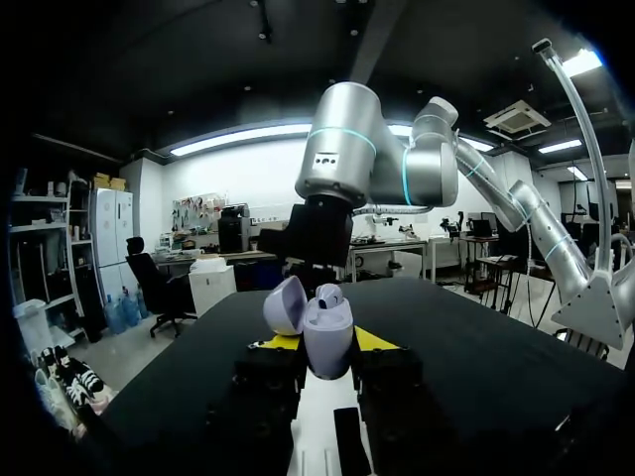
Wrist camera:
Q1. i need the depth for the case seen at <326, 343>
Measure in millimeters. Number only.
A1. 89

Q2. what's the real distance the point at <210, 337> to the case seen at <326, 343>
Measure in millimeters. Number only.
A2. 390

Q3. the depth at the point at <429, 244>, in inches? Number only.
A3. 107.5

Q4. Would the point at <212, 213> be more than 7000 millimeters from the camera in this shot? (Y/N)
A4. N

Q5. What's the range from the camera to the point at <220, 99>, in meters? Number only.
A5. 2.217

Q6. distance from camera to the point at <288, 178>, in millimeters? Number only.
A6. 3065

